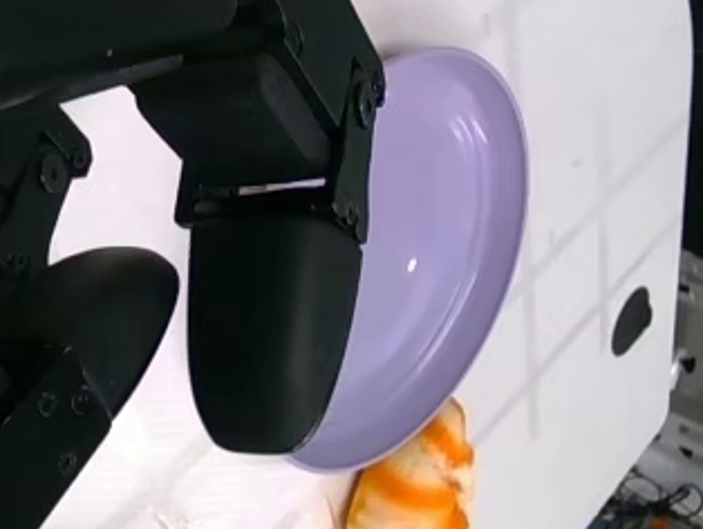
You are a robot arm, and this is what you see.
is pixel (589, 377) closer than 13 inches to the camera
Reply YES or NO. NO
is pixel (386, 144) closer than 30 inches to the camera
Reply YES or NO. YES
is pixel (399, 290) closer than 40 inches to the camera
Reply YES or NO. YES
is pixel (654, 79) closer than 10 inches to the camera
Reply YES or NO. NO
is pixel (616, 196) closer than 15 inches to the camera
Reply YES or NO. NO
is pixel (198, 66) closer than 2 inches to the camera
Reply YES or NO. NO
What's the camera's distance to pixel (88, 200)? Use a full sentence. Along the camera's viewing axis, pixel (88, 200) is 11.6 inches out.
